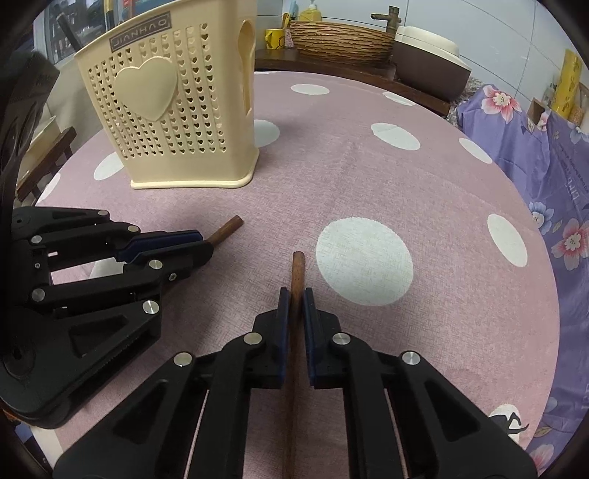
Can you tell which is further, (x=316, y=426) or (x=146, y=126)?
(x=146, y=126)

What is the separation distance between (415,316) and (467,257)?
0.080 m

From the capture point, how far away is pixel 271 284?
0.135 m

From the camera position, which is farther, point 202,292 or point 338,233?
point 338,233

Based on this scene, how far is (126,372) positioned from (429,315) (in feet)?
0.646

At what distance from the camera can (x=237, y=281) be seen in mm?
135

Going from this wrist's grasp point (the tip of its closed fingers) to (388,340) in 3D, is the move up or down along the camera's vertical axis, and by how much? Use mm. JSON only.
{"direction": "down", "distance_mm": 24}

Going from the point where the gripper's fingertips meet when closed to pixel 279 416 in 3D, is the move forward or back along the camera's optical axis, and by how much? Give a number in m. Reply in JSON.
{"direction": "back", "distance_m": 0.039}

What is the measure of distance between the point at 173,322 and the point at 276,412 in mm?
79

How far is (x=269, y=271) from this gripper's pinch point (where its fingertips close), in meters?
0.026

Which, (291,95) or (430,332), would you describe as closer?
(430,332)

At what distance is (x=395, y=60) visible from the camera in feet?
1.444

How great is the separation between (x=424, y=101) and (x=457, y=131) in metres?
0.244

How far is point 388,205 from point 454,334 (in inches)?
4.52

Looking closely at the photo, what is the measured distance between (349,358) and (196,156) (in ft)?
0.555

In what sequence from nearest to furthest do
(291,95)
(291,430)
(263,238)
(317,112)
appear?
(291,430) < (263,238) < (317,112) < (291,95)

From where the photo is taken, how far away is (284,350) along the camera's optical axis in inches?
3.01

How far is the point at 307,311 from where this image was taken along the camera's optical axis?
0.098 meters

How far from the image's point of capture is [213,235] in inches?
5.85

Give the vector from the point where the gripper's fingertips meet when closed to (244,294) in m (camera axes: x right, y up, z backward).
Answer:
(-0.031, 0.003, -0.001)

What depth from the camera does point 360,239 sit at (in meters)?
0.156

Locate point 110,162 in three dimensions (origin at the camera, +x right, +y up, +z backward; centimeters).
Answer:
(-25.0, 10.2, -21.8)

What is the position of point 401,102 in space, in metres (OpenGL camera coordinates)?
(0.209, 0.266, -0.351)

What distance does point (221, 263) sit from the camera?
5.57 inches

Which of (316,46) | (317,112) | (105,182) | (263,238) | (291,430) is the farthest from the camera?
(316,46)

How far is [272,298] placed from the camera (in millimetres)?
130

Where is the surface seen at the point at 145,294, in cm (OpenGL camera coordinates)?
(-6.6, -2.5, -8.2)
